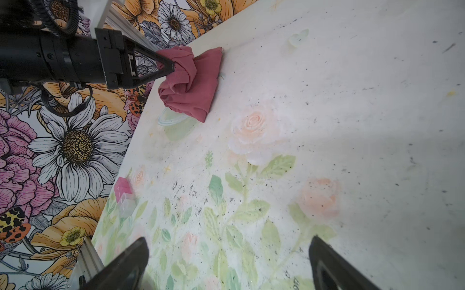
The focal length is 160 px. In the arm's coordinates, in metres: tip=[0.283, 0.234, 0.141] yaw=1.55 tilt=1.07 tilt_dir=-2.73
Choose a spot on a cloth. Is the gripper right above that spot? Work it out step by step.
Cloth: at (186, 91)
Spot straight below the gripper: (296, 240)
Error right in the picture: about -0.175 m
Error up in the picture: about 0.284 m
Picture right, in the arm's axes = (cos(yaw), sin(yaw)) = (cos(1.55), sin(1.55)) = (0.021, 1.000)
Picture up, in the arm's axes = (-sin(yaw), cos(yaw)) = (-1.000, 0.021)
Move = error right * picture right + error up * picture up = -0.175 * (0.021, 1.000) + 0.284 * (-1.000, 0.021) = (-0.288, -0.169) m
Target = tip + move = (0.283, 0.234) + (-0.288, -0.169) = (-0.005, 0.065) m
Distance to move = sqrt((-0.288)^2 + (-0.169)^2) = 0.334 m
Lined up (within 0.02 m)? 0.334 >= 0.02, so no
